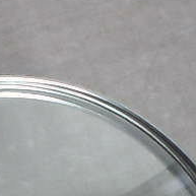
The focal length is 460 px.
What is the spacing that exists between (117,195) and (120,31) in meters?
0.184

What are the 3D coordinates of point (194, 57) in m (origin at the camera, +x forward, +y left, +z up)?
(0.519, -0.100, 0.041)

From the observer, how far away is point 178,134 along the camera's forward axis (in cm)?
47.1

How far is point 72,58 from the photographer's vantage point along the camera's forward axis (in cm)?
49.1

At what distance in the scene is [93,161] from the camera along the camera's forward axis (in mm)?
440

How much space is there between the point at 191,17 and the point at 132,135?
390 millimetres

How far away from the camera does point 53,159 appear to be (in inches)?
17.00

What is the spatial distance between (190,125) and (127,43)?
0.110 m

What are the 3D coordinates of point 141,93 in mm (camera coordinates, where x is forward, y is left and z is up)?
(485, -44, 4)

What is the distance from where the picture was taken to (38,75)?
473mm

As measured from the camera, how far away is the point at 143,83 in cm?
49.2

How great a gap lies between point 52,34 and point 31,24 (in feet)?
0.082

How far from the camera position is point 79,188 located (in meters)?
0.426

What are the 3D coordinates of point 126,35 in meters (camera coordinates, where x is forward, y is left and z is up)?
(0.517, -0.029, 0.065)

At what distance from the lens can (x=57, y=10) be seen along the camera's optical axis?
51.6cm

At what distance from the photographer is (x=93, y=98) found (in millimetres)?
176

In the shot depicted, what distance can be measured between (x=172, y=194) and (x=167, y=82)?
0.330m
